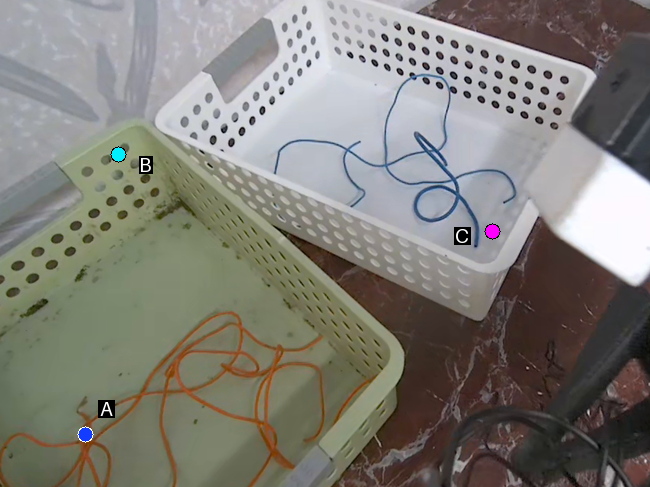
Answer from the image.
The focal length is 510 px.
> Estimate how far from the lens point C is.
41.1 centimetres.
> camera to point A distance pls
39.5 centimetres.
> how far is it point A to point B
19.1 centimetres.
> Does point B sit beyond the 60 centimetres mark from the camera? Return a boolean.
False
